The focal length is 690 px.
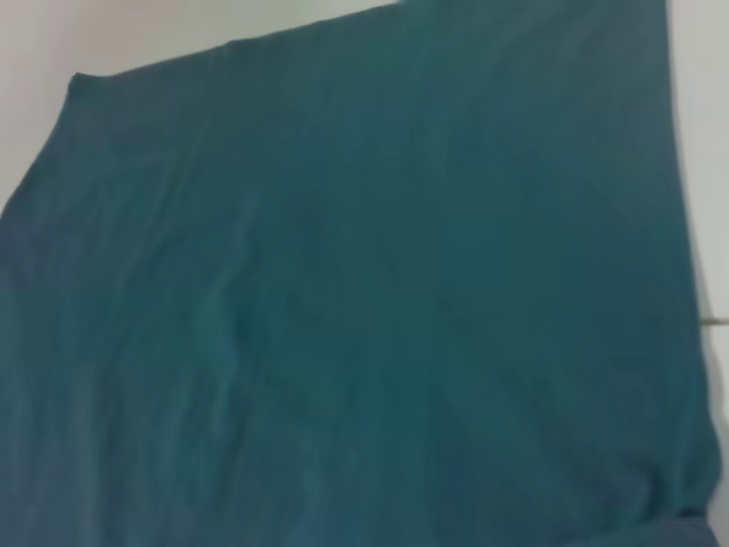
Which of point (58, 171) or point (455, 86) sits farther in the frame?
point (58, 171)

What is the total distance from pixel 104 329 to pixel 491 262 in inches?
10.29

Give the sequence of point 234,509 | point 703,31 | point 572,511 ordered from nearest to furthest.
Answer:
point 572,511 → point 234,509 → point 703,31

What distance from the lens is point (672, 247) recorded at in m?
0.35

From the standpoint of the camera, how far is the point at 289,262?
43.8cm

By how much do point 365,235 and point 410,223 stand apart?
30 millimetres

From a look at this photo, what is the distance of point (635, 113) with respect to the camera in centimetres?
40.9

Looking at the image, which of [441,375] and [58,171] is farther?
[58,171]

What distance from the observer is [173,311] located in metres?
0.45

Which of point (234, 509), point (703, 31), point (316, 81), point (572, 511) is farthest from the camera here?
point (316, 81)

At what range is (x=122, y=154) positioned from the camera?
588 mm

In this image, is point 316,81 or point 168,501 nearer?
point 168,501

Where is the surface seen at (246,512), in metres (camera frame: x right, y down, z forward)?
(-0.062, 0.117, 0.343)

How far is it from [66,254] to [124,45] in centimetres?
30.6

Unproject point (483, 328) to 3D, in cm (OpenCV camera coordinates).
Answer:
(5.8, 2.7, 35.6)

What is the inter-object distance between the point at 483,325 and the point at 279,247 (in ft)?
0.51

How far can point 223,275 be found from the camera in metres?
0.45

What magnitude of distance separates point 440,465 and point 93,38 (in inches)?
26.10

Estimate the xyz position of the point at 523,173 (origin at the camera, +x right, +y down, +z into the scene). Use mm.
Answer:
(91, -61, 411)

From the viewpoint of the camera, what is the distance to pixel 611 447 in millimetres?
297

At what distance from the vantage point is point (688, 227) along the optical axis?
1.150 ft

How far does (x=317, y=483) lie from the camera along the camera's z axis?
33.8cm

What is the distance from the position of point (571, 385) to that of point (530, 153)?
0.16m
